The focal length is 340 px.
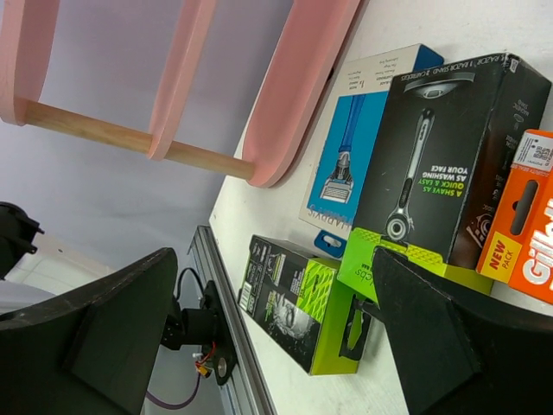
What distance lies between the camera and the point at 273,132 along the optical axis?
0.532 m

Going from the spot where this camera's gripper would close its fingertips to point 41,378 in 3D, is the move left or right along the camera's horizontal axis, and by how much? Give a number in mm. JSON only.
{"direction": "left", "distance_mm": 42}

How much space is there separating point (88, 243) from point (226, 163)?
44.1cm

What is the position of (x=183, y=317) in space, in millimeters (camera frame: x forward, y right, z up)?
(592, -159, -194)

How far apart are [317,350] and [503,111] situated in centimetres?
23.2

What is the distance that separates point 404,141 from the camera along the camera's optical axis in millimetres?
263

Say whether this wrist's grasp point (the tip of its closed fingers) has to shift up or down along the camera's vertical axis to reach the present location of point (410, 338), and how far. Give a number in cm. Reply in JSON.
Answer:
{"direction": "down", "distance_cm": 2.2}

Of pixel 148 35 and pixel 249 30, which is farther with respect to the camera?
pixel 249 30

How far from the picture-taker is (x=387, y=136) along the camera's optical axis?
280mm

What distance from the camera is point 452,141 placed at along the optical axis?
226mm

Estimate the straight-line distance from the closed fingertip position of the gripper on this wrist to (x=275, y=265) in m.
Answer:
0.245

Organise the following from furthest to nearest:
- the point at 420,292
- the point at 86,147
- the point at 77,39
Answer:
the point at 86,147
the point at 77,39
the point at 420,292

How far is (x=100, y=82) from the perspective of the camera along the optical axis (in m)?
0.623

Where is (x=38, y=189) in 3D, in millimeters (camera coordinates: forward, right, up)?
(675, -474, 33)

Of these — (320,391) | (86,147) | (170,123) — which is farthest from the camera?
(86,147)

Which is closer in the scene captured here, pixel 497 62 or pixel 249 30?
pixel 497 62

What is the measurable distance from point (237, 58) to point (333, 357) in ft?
1.952

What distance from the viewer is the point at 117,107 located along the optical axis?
65.4cm

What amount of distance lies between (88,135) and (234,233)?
30.5 cm

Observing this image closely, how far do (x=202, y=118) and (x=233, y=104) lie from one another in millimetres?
74

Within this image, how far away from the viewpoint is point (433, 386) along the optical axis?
0.294 ft

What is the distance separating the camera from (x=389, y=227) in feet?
0.849

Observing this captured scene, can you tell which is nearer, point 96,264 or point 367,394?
point 367,394

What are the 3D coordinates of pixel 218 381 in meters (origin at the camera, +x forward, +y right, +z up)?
(0.565, -0.094, -0.293)

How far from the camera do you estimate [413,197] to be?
0.245 meters

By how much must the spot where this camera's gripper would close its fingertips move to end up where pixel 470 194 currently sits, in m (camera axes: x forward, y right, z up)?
(0.061, 0.125, 0.026)

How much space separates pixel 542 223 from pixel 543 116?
0.084m
